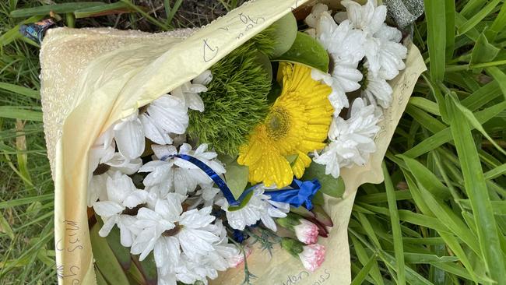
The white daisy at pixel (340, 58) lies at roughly sixty-five centimetres from the camera.
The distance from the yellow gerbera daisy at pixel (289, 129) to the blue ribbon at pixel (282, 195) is six centimetres.
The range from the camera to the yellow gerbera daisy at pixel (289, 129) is sixty-six centimetres.
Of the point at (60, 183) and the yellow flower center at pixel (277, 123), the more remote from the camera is the yellow flower center at pixel (277, 123).
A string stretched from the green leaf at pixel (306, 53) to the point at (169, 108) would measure thirteen centimetres.
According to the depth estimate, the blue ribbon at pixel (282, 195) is sixty-eight centimetres from the camera.
